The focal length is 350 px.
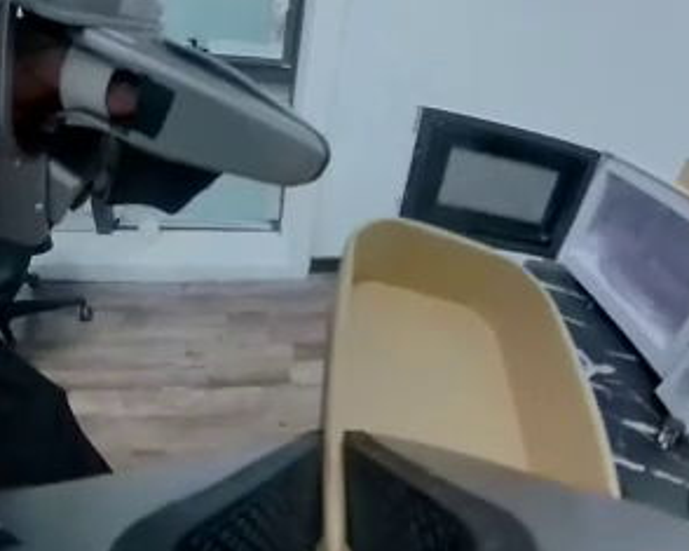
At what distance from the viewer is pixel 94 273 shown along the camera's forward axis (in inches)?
54.17

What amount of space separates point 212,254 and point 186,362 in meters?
0.564

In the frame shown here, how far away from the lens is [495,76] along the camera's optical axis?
125.6 cm

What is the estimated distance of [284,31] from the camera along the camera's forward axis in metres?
1.273

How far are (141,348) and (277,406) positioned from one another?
21.70 inches

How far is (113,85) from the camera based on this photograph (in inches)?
3.82

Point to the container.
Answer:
(467, 348)

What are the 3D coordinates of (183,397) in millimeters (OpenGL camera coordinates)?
(-517, -400, -1062)

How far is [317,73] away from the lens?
114.4 centimetres

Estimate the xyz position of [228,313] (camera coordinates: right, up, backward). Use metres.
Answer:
(-0.474, -0.156, -1.403)

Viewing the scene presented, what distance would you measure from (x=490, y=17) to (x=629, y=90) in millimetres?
583

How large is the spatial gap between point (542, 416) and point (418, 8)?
139.1 centimetres

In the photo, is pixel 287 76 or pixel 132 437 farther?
pixel 287 76

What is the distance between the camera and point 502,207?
24.92 inches

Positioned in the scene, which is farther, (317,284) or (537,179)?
(317,284)

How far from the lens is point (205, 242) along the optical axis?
1618mm

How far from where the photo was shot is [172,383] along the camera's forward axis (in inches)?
42.99

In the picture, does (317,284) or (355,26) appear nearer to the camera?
(355,26)
